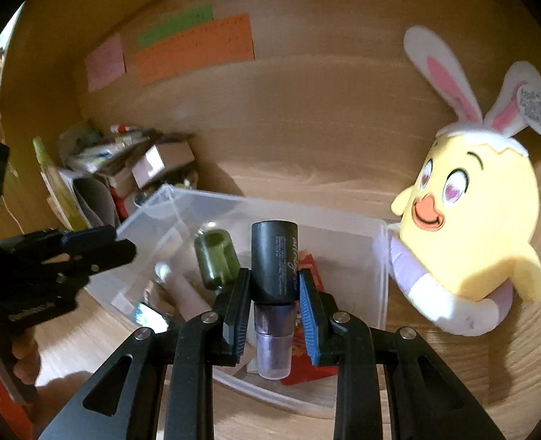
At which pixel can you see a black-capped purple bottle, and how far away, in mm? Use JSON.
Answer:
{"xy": [275, 266], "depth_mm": 110}

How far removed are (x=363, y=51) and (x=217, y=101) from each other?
194 mm

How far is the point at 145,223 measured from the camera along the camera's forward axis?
0.234 m

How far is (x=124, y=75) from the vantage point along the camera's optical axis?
0.261 metres

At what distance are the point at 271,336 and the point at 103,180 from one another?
0.334 meters

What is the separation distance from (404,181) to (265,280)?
0.767ft

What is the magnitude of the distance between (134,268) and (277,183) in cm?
22.2

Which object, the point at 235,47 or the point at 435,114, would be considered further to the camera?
the point at 235,47

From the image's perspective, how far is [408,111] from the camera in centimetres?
18.9

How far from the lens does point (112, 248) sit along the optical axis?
0.128m

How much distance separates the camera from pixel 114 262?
0.415 ft

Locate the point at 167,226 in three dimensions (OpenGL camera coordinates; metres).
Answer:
(-0.136, -0.008, -0.270)

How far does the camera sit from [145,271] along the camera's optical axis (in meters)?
0.236

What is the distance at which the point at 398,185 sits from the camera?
0.249 m

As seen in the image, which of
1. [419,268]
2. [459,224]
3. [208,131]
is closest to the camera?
[459,224]

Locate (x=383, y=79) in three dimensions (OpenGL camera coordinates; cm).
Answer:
(12.0, 15.1, -17.9)

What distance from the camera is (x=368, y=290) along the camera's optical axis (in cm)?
20.8

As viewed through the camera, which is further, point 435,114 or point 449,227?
point 435,114
